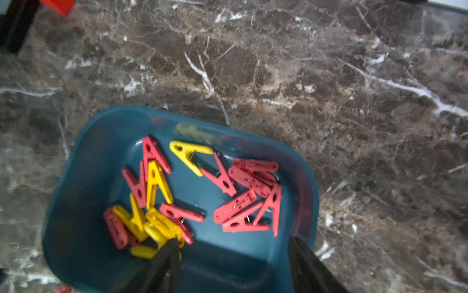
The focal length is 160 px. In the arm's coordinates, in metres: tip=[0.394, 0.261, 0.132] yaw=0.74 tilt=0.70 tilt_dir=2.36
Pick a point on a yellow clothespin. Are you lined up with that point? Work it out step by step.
Yellow clothespin: at (182, 149)
Where the gripper would land if it went straight down: (236, 218)
Offset right in the image ≈ -0.070 m
Offset up in the image ≈ 0.079 m
Image right, in the arm's axes = (cos(yaw), sin(yaw)) = (cos(0.74), sin(0.74)) = (0.738, 0.674)
Image up, in the arm's axes = (-sin(yaw), cos(yaw)) = (-0.674, 0.738)
Move = offset right × image right + offset up × image up = -0.070 × (0.738, 0.674) + 0.079 × (-0.674, 0.738) = (-0.105, 0.011) m
New position = tip + move = (0.394, 0.261) + (-0.105, 0.011) = (0.289, 0.272) m
Distance to move = √((-0.105)² + 0.011²) = 0.106 m
Lined up (within 0.02 m)? 0.106 ≥ 0.02, so no
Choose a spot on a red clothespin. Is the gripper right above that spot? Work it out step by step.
Red clothespin: at (228, 210)
Where the gripper would land if it went straight down: (236, 218)
Offset right in the image ≈ -0.009 m
Offset up in the image ≈ 0.008 m
Image right, in the arm's axes = (cos(yaw), sin(yaw)) = (cos(0.74), sin(0.74)) = (0.738, 0.674)
Image up, in the arm's axes = (-sin(yaw), cos(yaw)) = (-0.674, 0.738)
Move = offset right × image right + offset up × image up = -0.009 × (0.738, 0.674) + 0.008 × (-0.674, 0.738) = (-0.012, 0.000) m
New position = tip + move = (0.394, 0.261) + (-0.012, 0.000) = (0.382, 0.261) m
Distance to move = √((-0.012)² + 0.000²) = 0.012 m
Lined up (within 0.02 m)? 0.012 < 0.02, so yes
